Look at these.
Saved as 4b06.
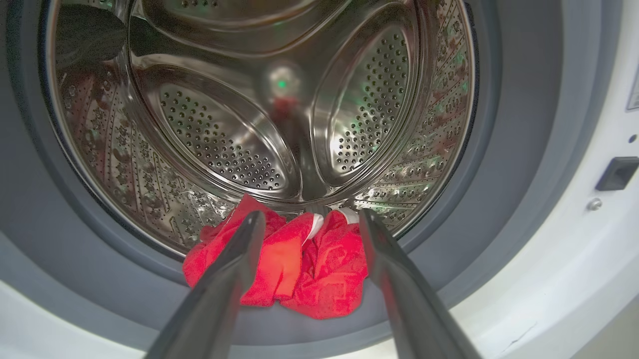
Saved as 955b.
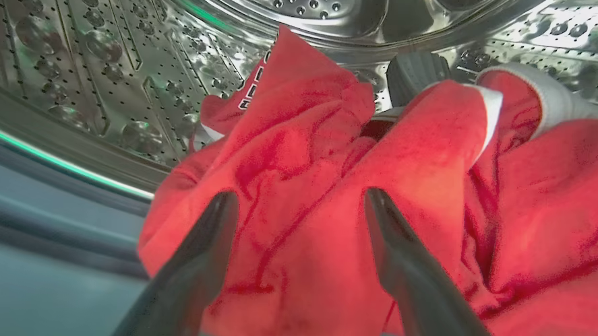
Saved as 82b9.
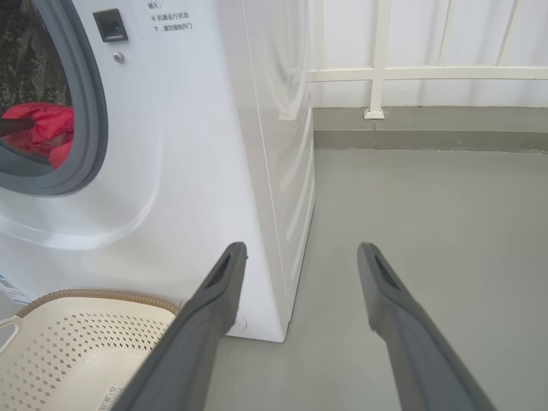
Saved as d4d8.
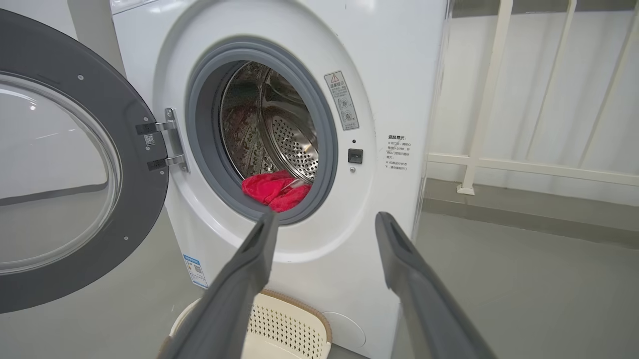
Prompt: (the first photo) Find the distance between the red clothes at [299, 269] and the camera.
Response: 22.6 cm

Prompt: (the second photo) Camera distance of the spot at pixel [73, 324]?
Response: 11.3 cm

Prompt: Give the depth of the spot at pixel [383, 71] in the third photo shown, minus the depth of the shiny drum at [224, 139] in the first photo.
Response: 53.4 cm

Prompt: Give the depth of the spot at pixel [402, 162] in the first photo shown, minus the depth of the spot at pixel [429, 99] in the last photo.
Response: 17.8 cm

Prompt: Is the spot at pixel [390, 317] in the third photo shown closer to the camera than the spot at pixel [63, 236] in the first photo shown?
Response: yes

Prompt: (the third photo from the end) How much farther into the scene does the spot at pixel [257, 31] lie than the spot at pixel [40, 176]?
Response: 22.5 cm

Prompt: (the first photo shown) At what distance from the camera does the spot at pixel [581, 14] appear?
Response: 8.8 cm

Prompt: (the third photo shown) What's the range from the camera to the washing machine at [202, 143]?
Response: 25.5 cm

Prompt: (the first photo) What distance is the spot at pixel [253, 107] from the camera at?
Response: 44.0 cm

